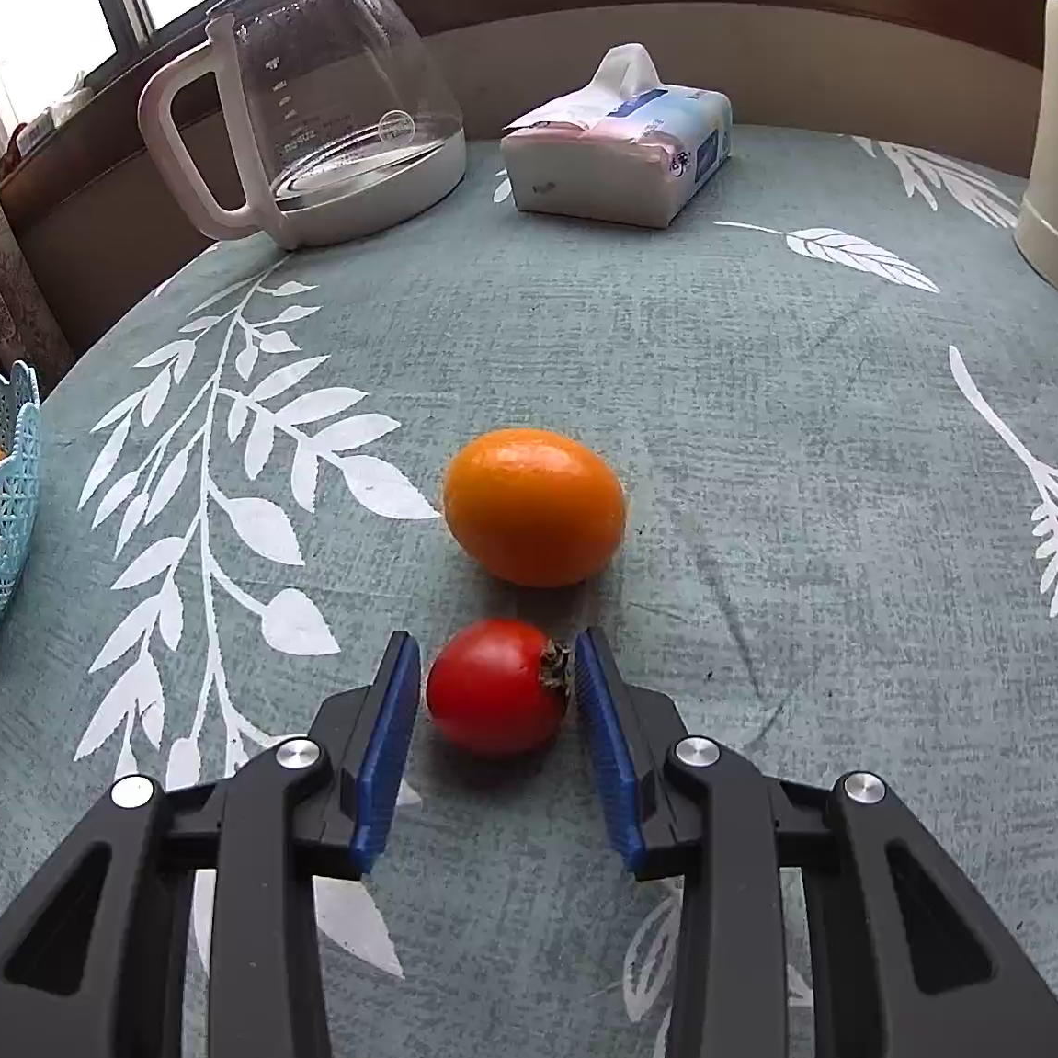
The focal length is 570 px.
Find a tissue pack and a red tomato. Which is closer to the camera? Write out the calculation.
Tissue pack: pixel (616, 158), depth ≈ 22.6 cm
Red tomato: pixel (497, 687), depth ≈ 10.5 cm
Depths: 10.5 < 22.6
Answer: red tomato
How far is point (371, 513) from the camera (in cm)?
16.7
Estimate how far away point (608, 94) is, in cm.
26.0
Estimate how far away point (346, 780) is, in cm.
7.4
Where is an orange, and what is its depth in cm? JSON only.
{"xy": [533, 505], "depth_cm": 12.2}
